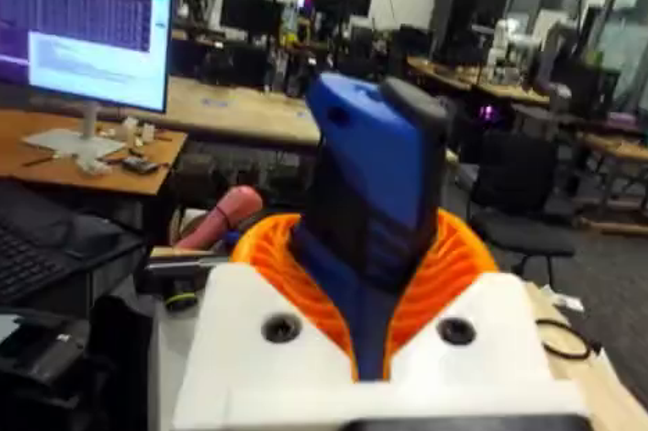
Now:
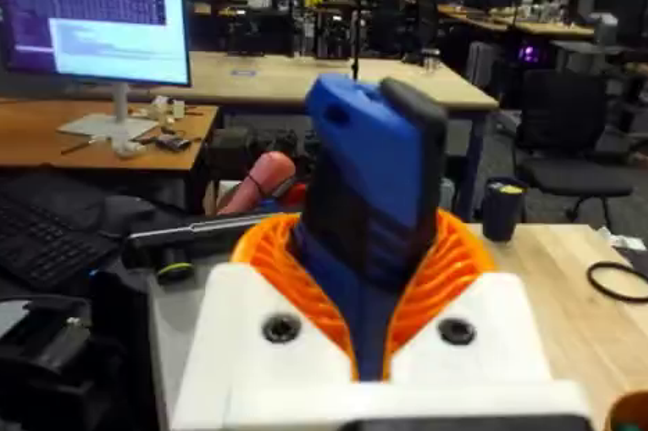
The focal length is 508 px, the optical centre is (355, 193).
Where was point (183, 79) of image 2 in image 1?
[158, 104]
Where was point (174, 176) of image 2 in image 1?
[135, 200]
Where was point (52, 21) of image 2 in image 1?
[32, 34]
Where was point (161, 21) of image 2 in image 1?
[144, 48]
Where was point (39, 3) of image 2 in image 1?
[21, 16]
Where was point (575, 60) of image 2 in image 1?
[530, 124]
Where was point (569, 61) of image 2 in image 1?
[525, 125]
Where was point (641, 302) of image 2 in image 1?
[576, 359]
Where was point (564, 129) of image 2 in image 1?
[516, 188]
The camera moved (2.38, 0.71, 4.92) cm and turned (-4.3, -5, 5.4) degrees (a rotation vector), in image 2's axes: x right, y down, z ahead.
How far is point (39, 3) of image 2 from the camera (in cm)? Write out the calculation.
Match in image 1: (21, 16)
Lens distortion: small
With the camera's turn undone = (21, 16) rotated by (4.3, 5, -5.4) degrees = (57, 13)
Shift in x = 57 - 39 = 18 px
Pixels from centre = 57 - 355 = -298 px
Depth = (focal length * move right - pixels from centre * move ahead) / shift = (508 * 2.38 - (-298) * 4.92) / 18 = (1209.04 - (-1466.16)) / 18 = 2675.2 / 18 = 148.6 cm
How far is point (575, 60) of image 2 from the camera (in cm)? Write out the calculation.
Match in image 1: (530, 124)
Lens distortion: small
With the camera's turn undone = (530, 124) rotated by (4.3, 5, -5.4) degrees = (575, 62)
Shift in y = 62 - 60 = 2 px, too small to triangulate
Depth ~ 418.9 cm
